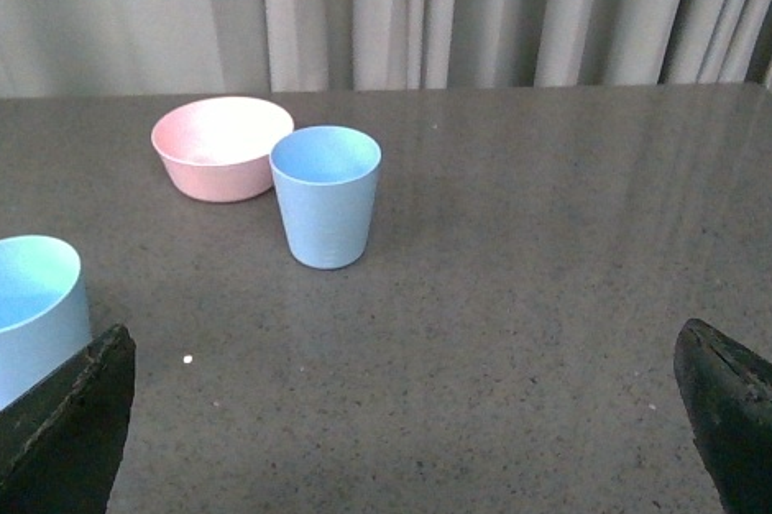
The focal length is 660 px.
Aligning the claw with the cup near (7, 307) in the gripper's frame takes 210 millimetres to the left and 180 millimetres down.
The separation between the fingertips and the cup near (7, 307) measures 354 millimetres.
